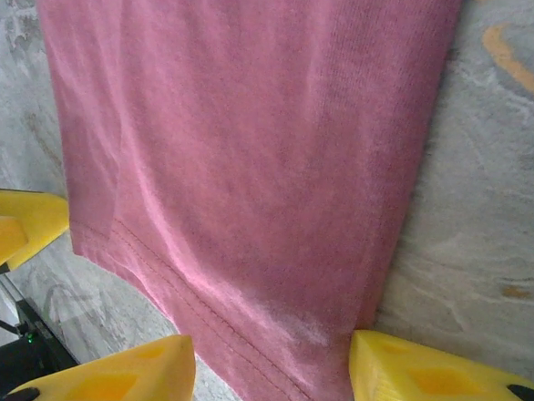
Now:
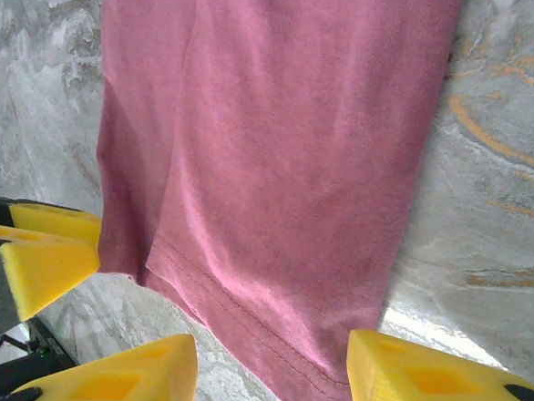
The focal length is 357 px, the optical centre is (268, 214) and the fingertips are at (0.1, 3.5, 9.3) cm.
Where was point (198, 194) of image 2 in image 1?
[151, 173]
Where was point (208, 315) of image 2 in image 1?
[174, 313]
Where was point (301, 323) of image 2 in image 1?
[280, 333]
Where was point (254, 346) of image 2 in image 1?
[226, 353]
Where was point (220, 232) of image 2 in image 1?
[180, 220]
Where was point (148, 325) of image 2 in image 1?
[127, 316]
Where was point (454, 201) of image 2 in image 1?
[486, 184]
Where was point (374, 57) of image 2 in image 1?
out of view
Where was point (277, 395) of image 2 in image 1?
out of view
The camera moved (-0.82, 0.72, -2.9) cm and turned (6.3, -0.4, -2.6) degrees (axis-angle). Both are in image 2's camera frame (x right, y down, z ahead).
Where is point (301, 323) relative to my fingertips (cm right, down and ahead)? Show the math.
In image 1: (280, 333)
Lens distortion: small
Without the rotation = (280, 333) rotated by (-6.3, 0.4, 2.6) degrees = (277, 379)
Shift in y = 379 - 323 = 56 px
Pixels from centre = 379 - 214 = 165 px
Depth = (focal length · move down - pixels from centre · move ahead) / shift = (357 · 0.72 - 165 · (-2.9)) / 56 = (257.04 - (-478.5)) / 56 = 735.54 / 56 = 13.1 cm
Right of the camera = (x - centre x) · depth / focal length = (301 - 268) · 13.1 / 357 = 1.2 cm
Down from the camera = (y - centre y) · depth / focal length = (323 - 214) · 13.1 / 357 = 4.0 cm
From the fingertips = (right, down, depth) - fingertips = (1.2, 4.0, 13.1) - (0.1, 3.5, 9.3) = (1.1, 0.5, 3.8) cm
Would closing now pinch that exact spot? no
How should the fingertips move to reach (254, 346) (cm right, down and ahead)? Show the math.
In image 1: (226, 353)
Lens distortion: small
Without the rotation = (226, 353) rotated by (-6.3, 0.4, 2.6) degrees = (219, 398)
Shift in y = 398 - 346 = 52 px
Pixels from centre = 398 - 214 = 184 px
Depth = (focal length · move down - pixels from centre · move ahead) / shift = (357 · 0.72 - 184 · (-2.9)) / 52 = (257.04 - (-533.6)) / 52 = 790.64 / 52 = 15.2 cm
Right of the camera = (x - centre x) · depth / focal length = (254 - 268) · 15.2 / 357 = -0.6 cm
Down from the camera = (y - centre y) · depth / focal length = (346 - 214) · 15.2 / 357 = 5.6 cm
From the fingertips = (right, down, depth) - fingertips = (-0.6, 5.6, 15.2) - (0.1, 3.5, 9.3) = (-0.7, 2.1, 5.9) cm
Would closing now pinch that exact spot? no
